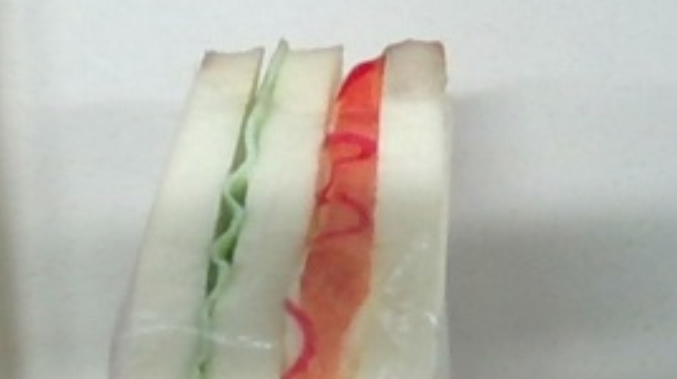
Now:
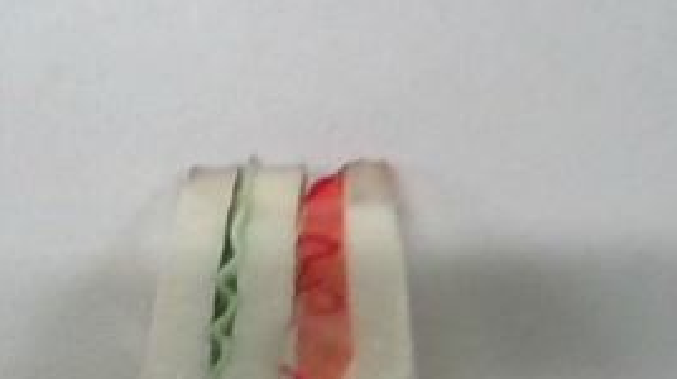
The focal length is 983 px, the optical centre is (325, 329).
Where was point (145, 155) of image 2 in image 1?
hidden
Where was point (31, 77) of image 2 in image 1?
out of view
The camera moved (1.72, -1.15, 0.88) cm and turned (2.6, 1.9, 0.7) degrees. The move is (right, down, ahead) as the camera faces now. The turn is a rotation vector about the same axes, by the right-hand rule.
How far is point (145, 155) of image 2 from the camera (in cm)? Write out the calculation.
Match in image 1: hidden, so can't triangulate
Estimated depth ≈ 22.1 cm
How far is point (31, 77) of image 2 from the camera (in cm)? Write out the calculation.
Match in image 1: out of view, so can't triangulate
Estimated depth ≈ 21.6 cm
